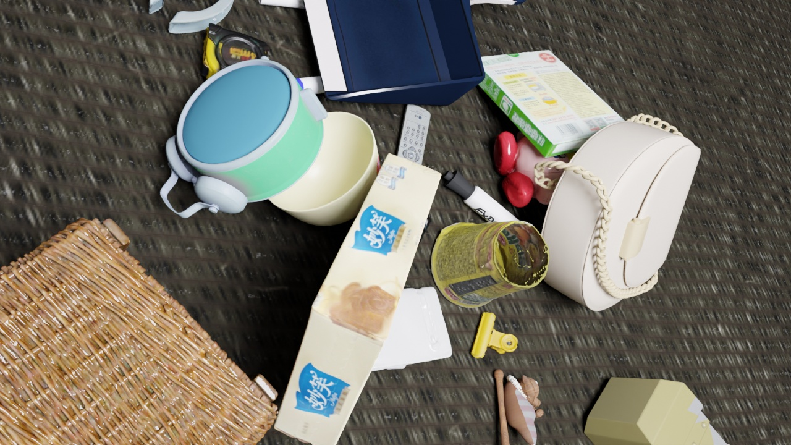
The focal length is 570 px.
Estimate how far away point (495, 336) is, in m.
0.632
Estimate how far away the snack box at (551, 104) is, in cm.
69.6
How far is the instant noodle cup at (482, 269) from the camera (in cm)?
61.2
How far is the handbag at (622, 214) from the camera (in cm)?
65.9
